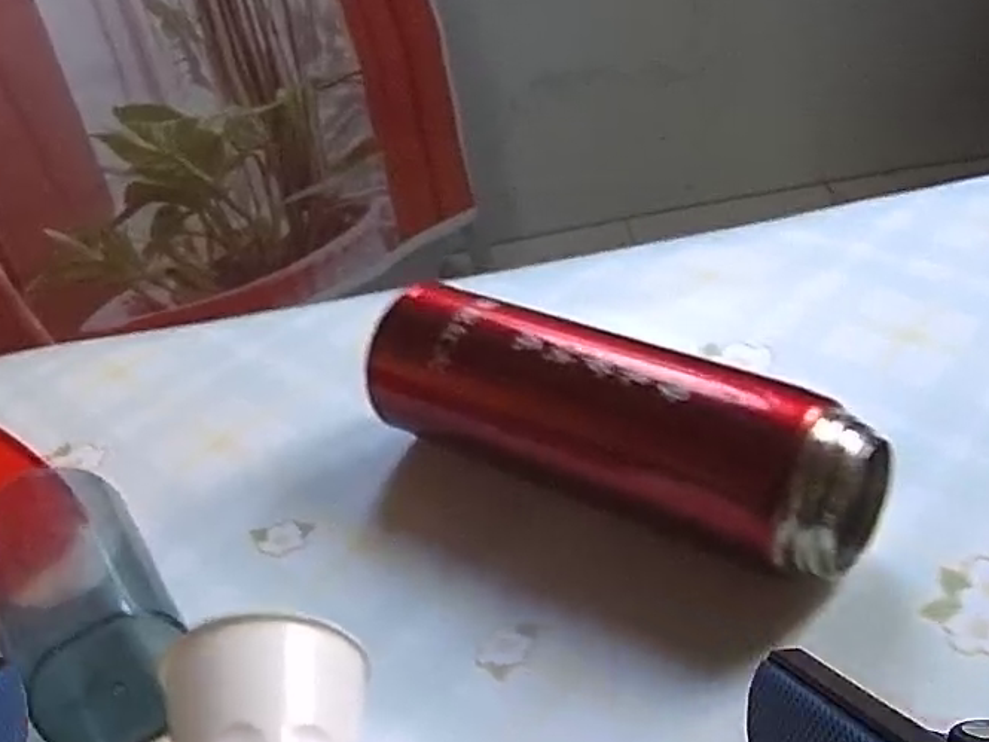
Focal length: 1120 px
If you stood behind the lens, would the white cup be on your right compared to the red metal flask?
no
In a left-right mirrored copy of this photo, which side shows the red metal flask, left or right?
left
